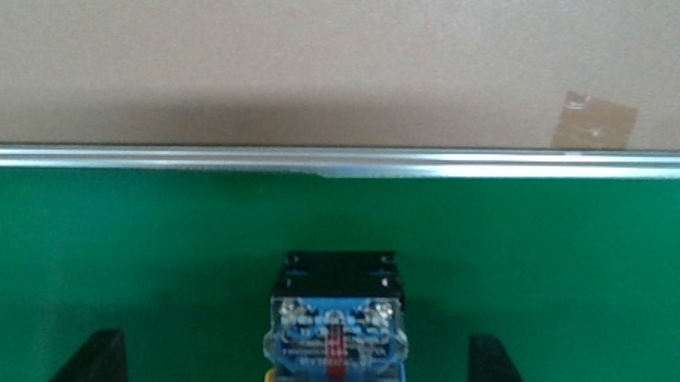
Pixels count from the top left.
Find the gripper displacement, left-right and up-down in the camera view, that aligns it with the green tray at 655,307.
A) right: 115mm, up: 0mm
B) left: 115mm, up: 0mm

A)

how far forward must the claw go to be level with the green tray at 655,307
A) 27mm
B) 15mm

A)

